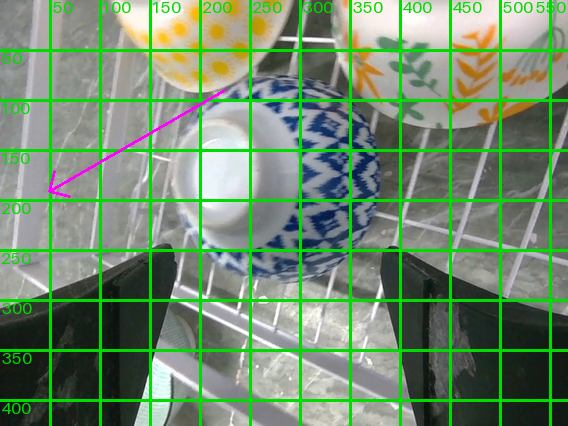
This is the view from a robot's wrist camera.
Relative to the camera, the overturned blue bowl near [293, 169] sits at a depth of 15 cm.
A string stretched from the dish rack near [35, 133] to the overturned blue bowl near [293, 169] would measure 17 cm.
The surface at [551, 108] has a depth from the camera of 18 cm.
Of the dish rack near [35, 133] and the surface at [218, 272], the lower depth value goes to the dish rack near [35, 133].
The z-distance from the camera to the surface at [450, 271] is 20 cm.
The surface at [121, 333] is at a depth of 10 cm.
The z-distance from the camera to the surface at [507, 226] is 19 cm.
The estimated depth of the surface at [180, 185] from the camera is 16 cm.
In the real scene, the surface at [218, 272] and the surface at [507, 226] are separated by 20 cm, point to point.
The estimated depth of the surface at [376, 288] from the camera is 22 cm.
